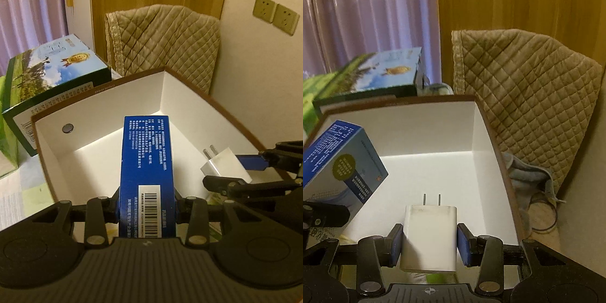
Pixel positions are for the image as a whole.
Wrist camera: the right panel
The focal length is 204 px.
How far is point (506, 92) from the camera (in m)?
0.44
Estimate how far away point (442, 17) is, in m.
0.37
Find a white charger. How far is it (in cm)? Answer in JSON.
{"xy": [429, 236], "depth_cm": 12.6}
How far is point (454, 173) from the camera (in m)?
0.34
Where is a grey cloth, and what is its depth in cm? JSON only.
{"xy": [527, 179], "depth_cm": 56.2}
